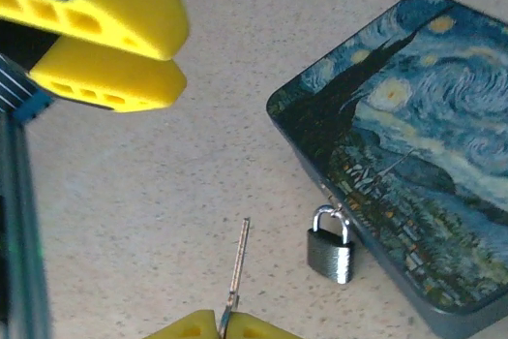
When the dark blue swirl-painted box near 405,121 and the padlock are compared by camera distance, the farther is the padlock.
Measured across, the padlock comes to 29 mm.
